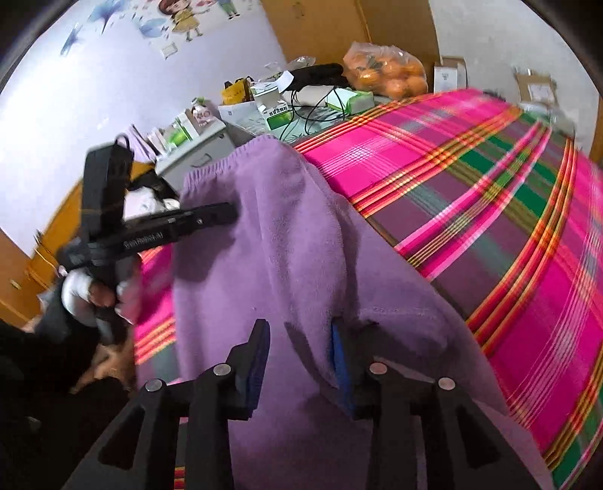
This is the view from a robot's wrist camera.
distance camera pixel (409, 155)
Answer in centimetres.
approximately 22.0 centimetres

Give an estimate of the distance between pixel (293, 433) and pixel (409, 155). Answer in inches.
approximately 11.1 inches

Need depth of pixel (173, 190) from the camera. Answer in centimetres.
approximately 101.4 centimetres

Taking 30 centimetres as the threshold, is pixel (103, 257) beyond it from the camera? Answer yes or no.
no

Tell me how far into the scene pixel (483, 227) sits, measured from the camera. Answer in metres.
approximately 0.147 metres

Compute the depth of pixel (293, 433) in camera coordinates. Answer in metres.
approximately 0.113 metres

